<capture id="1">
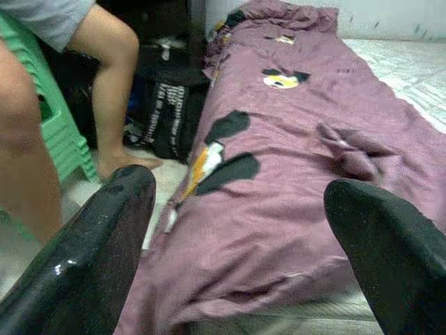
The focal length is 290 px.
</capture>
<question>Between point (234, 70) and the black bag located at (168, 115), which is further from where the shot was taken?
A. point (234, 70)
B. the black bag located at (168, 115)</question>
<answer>B. the black bag located at (168, 115)</answer>
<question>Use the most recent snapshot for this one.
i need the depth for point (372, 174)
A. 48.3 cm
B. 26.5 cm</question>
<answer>B. 26.5 cm</answer>
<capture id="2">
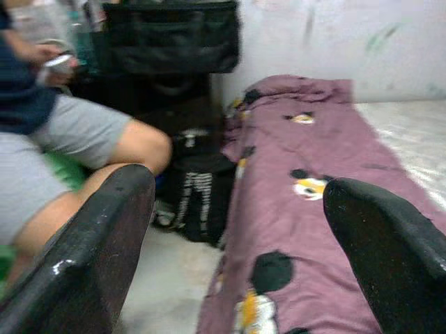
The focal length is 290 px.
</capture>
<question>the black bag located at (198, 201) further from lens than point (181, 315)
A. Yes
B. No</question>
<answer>A. Yes</answer>
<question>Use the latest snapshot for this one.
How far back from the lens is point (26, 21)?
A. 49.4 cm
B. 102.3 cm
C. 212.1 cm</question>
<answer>B. 102.3 cm</answer>
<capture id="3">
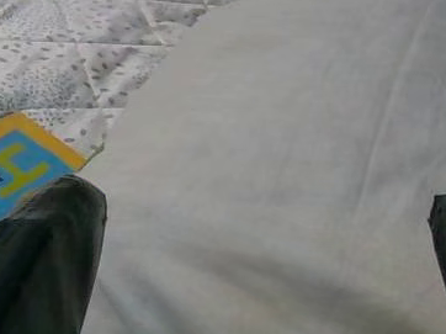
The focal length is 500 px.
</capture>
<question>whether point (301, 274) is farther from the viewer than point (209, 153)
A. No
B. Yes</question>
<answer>A. No</answer>
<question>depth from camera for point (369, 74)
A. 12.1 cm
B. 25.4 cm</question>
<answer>B. 25.4 cm</answer>
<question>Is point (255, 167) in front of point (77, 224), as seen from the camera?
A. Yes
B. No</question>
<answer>B. No</answer>
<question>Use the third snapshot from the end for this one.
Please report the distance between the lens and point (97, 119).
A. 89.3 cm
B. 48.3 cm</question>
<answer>A. 89.3 cm</answer>
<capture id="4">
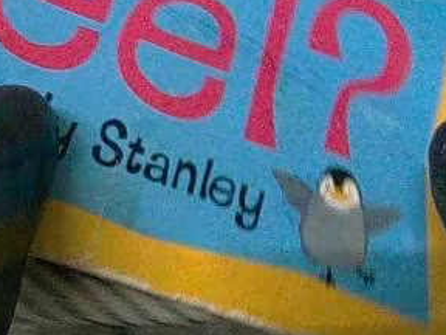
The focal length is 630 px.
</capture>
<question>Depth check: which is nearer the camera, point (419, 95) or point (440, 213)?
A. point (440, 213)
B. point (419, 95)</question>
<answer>A. point (440, 213)</answer>
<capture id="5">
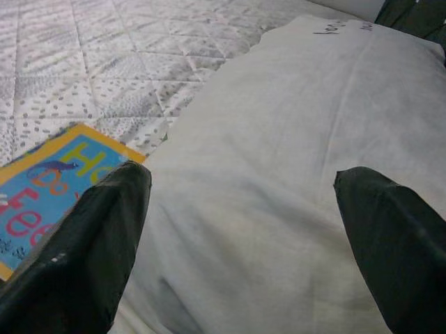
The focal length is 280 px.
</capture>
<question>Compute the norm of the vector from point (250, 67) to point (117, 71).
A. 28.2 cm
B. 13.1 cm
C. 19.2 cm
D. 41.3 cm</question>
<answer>A. 28.2 cm</answer>
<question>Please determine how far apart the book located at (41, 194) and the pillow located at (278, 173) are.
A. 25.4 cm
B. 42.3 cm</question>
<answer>A. 25.4 cm</answer>
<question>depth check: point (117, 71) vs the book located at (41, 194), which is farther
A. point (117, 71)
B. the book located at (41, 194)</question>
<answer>A. point (117, 71)</answer>
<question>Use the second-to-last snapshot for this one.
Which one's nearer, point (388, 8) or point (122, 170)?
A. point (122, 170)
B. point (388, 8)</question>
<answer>A. point (122, 170)</answer>
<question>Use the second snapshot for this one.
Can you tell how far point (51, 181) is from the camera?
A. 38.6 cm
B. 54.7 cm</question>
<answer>B. 54.7 cm</answer>
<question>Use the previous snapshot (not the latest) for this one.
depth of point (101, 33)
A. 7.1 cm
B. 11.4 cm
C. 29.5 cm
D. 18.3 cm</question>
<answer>B. 11.4 cm</answer>
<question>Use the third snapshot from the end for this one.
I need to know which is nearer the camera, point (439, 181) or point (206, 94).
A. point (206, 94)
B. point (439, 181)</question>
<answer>B. point (439, 181)</answer>
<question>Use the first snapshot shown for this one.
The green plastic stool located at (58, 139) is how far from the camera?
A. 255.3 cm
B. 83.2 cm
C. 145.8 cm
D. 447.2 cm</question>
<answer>B. 83.2 cm</answer>
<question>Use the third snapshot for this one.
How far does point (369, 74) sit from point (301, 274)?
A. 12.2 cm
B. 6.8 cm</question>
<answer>A. 12.2 cm</answer>
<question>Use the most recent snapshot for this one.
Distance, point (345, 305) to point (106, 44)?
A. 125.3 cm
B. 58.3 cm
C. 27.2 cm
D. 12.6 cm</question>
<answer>B. 58.3 cm</answer>
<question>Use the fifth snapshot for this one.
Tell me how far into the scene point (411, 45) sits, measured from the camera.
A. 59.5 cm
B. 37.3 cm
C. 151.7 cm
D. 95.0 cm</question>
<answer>B. 37.3 cm</answer>
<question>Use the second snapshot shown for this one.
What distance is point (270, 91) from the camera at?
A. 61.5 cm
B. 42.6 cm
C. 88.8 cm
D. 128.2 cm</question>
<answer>D. 128.2 cm</answer>
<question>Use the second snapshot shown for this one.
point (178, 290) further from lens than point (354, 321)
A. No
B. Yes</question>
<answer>B. Yes</answer>
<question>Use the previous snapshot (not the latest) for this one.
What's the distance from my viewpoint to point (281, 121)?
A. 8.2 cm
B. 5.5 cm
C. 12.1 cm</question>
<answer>C. 12.1 cm</answer>
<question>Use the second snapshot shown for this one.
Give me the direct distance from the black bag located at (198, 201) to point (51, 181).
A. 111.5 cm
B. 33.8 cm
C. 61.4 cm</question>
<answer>C. 61.4 cm</answer>
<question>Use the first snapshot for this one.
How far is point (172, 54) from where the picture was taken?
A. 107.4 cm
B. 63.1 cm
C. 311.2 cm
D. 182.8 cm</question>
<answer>A. 107.4 cm</answer>
